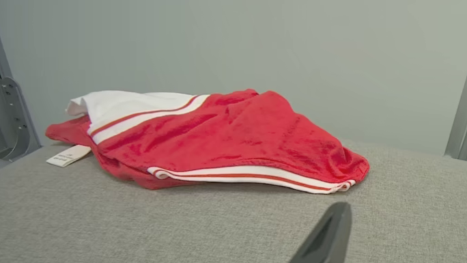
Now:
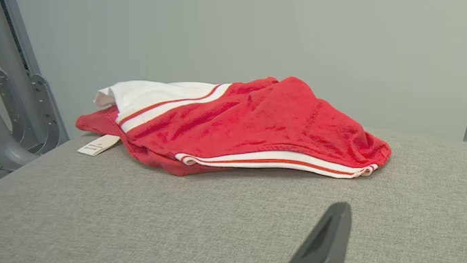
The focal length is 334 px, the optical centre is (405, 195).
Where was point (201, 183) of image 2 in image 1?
[173, 197]
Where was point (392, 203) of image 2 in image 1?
[369, 220]
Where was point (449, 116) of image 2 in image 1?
[430, 130]
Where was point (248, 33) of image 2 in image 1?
[230, 43]
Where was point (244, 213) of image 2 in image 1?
[216, 229]
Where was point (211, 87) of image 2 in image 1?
[188, 98]
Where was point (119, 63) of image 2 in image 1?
[95, 69]
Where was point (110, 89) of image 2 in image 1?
[82, 99]
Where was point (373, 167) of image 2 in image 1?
[351, 183]
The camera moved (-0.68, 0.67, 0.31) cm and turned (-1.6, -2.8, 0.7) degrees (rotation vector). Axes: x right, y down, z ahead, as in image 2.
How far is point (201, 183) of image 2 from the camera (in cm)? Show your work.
Match in image 1: (173, 197)
Lens distortion: small
Corrected for the turn = (173, 197) rotated by (1.6, 2.8, -0.7) degrees = (196, 190)
Shift in y = 190 - 183 = 7 px, too small to triangulate
Depth ~ 28.4 cm
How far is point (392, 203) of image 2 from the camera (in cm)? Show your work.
Match in image 1: (369, 220)
Lens distortion: small
Corrected for the turn = (369, 220) rotated by (1.6, 2.8, -0.7) degrees = (386, 211)
Shift in y = 211 - 203 = 8 px, too small to triangulate
Depth ~ 30.0 cm
